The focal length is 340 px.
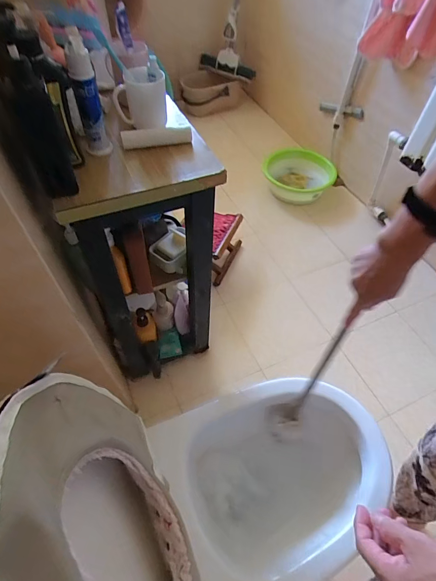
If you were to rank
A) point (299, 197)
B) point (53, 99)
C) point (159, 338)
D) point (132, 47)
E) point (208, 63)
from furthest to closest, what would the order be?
point (208, 63)
point (299, 197)
point (159, 338)
point (132, 47)
point (53, 99)

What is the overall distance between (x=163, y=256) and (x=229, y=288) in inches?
20.51

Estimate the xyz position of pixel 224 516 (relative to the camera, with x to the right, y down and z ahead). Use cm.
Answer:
(1.4, 44.8, 67.7)

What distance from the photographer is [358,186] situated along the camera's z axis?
1.682 meters

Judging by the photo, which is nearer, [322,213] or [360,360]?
[360,360]

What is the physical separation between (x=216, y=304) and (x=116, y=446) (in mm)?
866

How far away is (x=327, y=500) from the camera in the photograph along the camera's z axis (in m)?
0.714

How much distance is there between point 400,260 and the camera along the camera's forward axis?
448mm

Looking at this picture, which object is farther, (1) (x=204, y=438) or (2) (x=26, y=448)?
(1) (x=204, y=438)

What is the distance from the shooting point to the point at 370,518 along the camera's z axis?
1.226 ft

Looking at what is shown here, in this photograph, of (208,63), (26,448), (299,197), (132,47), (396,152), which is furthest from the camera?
(208,63)

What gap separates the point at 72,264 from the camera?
2.434 ft

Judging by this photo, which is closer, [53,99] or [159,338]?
[53,99]

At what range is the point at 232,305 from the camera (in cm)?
128.5

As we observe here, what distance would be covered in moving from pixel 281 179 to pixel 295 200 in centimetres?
17.3

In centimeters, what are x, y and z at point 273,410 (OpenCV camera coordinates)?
(11.7, 25.6, 72.5)

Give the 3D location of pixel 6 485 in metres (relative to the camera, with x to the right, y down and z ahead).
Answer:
(-0.129, 0.118, 0.207)

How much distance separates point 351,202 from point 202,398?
1.108m

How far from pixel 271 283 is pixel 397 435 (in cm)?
65.1

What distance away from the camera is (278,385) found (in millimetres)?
713

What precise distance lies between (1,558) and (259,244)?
1.339 m

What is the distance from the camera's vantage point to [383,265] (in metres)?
0.466

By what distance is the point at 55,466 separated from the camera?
282mm
